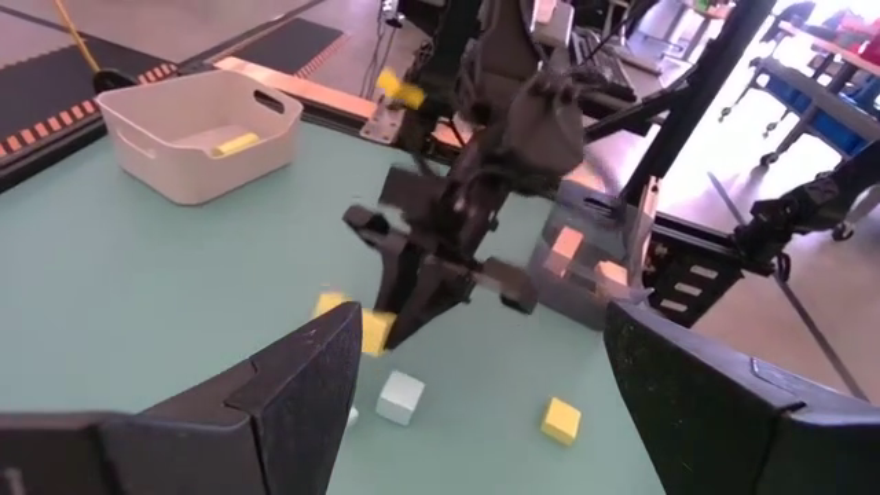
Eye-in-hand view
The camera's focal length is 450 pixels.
How far ahead of the fingertips, along the gripper's axis, is the white block located at [402, 391]?
Options: 42.0 centimeters | 21.1 centimeters
21.1 centimeters
Is the cube located at [560, 424] less than 50 centimeters from the gripper's fingertips?
Options: No | Yes
Yes
If the gripper were to line up with the white block located at [402, 391], would it shift left or right?
Options: right | left
left
